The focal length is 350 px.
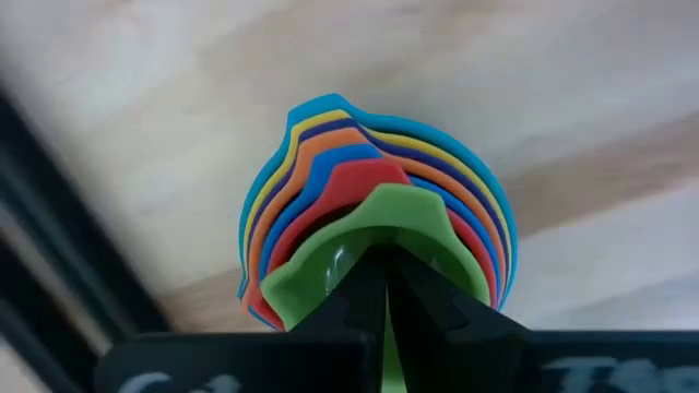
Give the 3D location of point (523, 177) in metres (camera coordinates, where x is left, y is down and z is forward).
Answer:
(-0.077, -0.011, 0.159)

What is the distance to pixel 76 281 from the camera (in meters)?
0.178

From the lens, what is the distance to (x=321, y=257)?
104 mm

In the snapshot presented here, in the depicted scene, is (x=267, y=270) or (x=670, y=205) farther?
(x=670, y=205)

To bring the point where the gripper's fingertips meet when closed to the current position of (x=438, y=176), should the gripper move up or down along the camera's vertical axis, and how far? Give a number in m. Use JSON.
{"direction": "up", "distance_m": 0.026}

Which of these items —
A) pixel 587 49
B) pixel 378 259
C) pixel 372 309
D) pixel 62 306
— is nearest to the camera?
pixel 372 309

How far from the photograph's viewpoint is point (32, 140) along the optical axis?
16.3 centimetres

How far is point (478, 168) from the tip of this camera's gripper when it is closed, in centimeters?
4.3

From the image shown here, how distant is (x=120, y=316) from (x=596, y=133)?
0.803 feet

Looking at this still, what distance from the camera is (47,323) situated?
19.0 centimetres

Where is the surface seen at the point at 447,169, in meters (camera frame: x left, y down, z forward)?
(-0.029, -0.009, 0.108)

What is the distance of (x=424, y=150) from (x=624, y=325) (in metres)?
0.159

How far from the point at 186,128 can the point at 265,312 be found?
0.098m

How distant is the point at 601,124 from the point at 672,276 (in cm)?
8.7

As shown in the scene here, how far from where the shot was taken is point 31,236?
173mm

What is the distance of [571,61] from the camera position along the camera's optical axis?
14.4 cm

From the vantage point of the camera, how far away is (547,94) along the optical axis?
0.148m

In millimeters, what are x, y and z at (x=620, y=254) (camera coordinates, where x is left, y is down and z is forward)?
(-129, 26, 168)

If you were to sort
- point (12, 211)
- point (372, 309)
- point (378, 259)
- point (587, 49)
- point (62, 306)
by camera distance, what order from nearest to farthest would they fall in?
point (372, 309) < point (378, 259) < point (587, 49) < point (12, 211) < point (62, 306)

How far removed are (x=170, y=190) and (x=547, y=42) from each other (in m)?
0.179

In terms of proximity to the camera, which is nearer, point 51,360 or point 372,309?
point 372,309

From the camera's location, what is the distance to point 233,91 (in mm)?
154

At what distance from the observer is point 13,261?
7.19 inches

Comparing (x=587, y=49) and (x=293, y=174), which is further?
(x=587, y=49)

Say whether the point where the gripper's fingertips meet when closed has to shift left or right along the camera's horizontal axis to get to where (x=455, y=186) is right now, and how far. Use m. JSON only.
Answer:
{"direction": "right", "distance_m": 0.021}

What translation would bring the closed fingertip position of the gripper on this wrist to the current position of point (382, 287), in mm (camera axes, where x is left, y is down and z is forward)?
(4, 0, -33)

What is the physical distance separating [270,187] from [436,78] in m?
0.086
